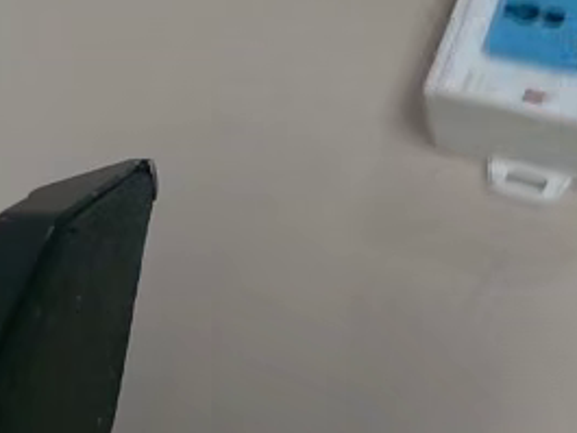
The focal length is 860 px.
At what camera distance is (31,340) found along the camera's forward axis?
0.231ft

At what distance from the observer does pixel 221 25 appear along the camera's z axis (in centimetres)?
27.5

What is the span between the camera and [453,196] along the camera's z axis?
23.3cm

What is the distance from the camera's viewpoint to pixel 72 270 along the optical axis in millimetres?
79

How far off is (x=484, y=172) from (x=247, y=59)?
83mm

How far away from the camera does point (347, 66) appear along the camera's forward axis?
0.257 m

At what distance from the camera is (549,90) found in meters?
0.206

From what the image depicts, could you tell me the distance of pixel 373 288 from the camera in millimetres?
227

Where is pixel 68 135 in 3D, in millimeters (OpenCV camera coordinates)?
(-67, -25, 267)

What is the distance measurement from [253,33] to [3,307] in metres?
0.212

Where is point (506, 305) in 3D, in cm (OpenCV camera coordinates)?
(5.5, 2.3, 21.8)

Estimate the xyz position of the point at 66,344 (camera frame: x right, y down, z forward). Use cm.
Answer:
(-1.9, 1.1, 7.7)

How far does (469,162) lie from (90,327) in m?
0.169

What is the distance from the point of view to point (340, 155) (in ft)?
0.803

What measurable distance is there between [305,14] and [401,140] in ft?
0.189

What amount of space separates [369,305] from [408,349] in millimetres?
15

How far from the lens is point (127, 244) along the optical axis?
97 mm
